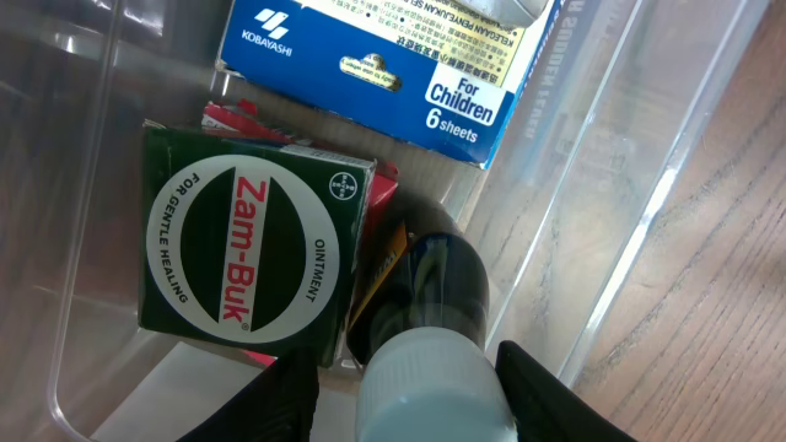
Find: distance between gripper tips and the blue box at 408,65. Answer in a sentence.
The straight-line distance between the gripper tips and the blue box at 408,65 is 9 centimetres.
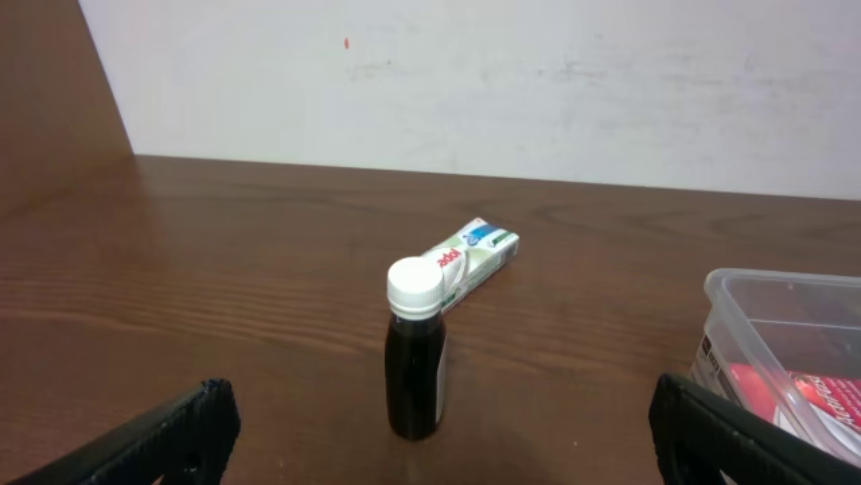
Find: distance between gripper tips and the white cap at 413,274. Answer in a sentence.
The straight-line distance between the gripper tips and the white cap at 413,274 is 14 centimetres.
